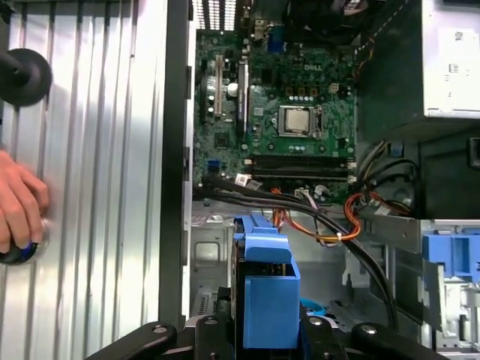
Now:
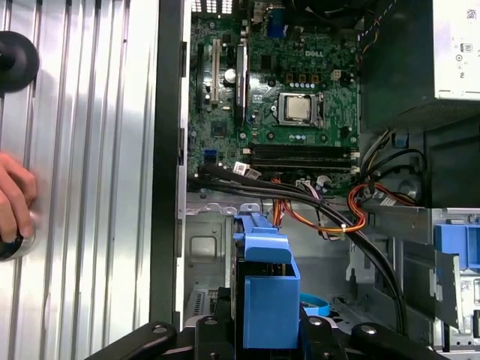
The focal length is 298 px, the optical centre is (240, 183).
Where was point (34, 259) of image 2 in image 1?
[48, 263]
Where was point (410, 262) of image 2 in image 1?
[403, 267]
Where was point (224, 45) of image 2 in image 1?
[227, 60]
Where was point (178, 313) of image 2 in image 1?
[185, 315]
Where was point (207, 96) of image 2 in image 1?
[210, 109]
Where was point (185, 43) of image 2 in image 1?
[190, 67]
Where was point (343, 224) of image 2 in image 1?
[339, 233]
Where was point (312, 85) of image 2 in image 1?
[311, 98]
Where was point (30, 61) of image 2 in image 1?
[43, 77]
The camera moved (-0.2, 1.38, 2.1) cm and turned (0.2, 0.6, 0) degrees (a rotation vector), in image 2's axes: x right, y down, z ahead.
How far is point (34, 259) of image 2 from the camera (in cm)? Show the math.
Same point in image 1: (48, 263)
Lens distortion: small
Corrected for the turn = (48, 263) rotated by (-0.2, -0.6, 0) degrees = (43, 265)
Disparity in x = 43 - 34 = 9 px, too small to triangulate
Depth by eye ~ 39.5 cm
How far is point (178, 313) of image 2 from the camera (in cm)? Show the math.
Same point in image 1: (185, 315)
Lens distortion: small
Corrected for the turn = (185, 315) rotated by (-0.2, -0.6, 0) degrees = (182, 317)
Disparity in x = 182 - 178 = 4 px, too small to triangulate
Depth by eye ~ 24.3 cm
